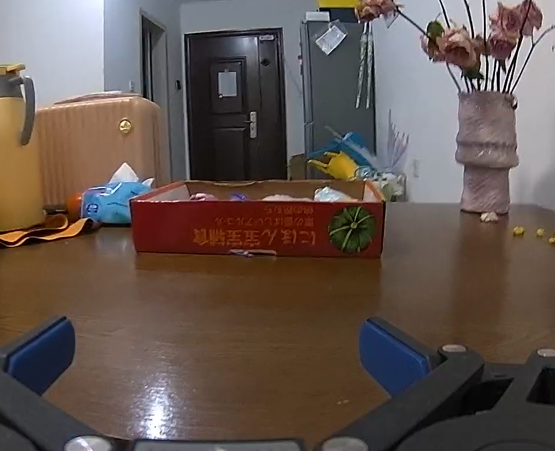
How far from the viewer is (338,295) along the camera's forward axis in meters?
0.414

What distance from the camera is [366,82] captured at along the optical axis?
322.3cm

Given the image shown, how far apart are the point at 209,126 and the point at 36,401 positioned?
518.9 centimetres

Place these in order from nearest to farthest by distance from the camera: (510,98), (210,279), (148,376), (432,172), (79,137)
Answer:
1. (148,376)
2. (210,279)
3. (510,98)
4. (79,137)
5. (432,172)

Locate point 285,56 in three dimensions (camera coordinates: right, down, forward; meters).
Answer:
(0.128, -1.959, 4.852)

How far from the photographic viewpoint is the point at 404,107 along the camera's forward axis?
2.326m

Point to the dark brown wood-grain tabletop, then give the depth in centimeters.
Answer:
(277, 323), 35.7 centimeters

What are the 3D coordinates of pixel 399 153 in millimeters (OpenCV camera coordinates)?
(725, -415, 2493)

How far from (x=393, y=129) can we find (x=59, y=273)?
2465 mm

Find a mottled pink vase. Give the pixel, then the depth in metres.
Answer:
[487, 152], 0.773 metres

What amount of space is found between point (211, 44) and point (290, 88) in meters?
1.075

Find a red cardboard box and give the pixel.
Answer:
(257, 231)

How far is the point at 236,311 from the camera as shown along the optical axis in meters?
0.377

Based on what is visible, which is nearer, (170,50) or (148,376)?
(148,376)

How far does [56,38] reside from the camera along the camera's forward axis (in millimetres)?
2774

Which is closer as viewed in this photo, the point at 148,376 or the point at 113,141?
the point at 148,376

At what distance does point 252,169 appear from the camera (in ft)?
16.865

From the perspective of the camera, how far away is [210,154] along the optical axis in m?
5.115

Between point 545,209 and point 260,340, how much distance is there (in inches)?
32.73

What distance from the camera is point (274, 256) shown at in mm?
547
